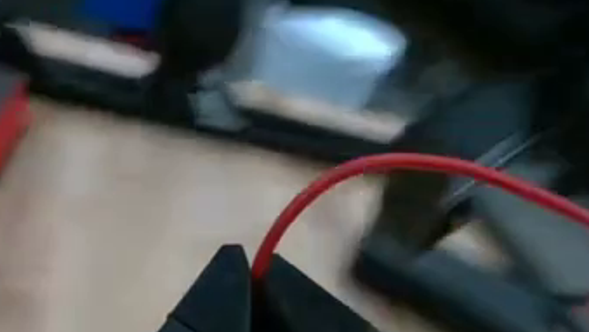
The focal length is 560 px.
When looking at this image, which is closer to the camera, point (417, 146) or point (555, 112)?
point (417, 146)

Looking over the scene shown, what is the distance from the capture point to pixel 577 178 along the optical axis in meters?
0.201

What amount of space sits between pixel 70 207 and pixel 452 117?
13.41 inches

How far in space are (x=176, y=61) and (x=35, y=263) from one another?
0.262 meters

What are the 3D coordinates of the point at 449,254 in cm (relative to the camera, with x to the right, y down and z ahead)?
(13.1, 7.7, 51.5)

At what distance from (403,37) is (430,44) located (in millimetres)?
17

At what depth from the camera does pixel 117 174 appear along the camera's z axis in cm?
48.0

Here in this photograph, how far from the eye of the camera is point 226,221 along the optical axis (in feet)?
1.605

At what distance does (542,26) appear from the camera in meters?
0.195

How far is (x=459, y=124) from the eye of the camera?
0.160m

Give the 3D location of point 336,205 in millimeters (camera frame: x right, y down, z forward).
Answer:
(40, 41, 589)

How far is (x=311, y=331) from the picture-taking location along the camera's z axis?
0.074 metres

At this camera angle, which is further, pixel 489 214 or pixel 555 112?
pixel 489 214

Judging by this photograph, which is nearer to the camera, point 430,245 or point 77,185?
point 430,245

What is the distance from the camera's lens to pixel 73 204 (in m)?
0.425

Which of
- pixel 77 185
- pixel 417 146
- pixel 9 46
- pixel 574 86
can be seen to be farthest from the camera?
pixel 9 46

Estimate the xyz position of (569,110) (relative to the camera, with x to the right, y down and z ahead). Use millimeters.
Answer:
(80, -16, 182)

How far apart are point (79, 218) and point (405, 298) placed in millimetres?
270

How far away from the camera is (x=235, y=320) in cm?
7.4

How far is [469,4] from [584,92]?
0.051 meters

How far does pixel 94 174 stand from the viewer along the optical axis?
0.466m

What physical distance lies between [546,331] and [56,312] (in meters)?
0.374

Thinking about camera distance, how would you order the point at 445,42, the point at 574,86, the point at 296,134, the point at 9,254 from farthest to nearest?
the point at 296,134, the point at 9,254, the point at 445,42, the point at 574,86
